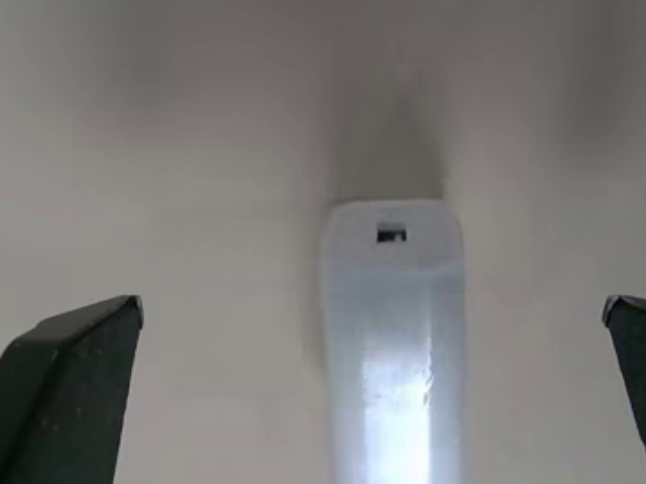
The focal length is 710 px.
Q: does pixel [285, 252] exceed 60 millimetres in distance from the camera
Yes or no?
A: Yes
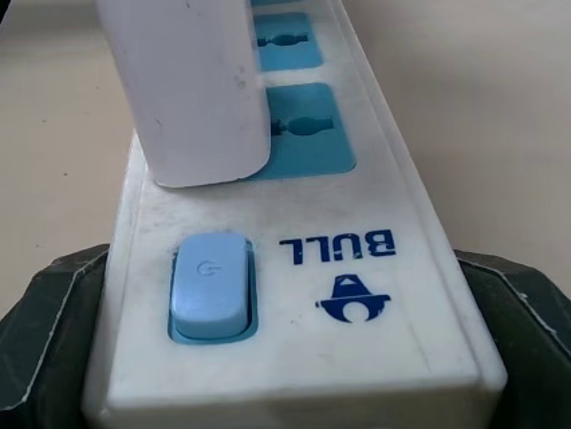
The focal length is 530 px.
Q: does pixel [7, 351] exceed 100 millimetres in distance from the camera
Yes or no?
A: No
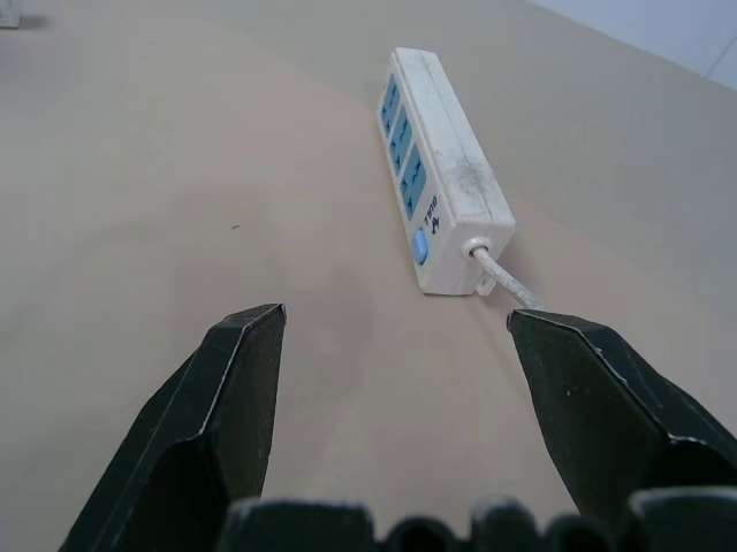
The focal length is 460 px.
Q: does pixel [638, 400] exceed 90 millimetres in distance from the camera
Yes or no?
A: No
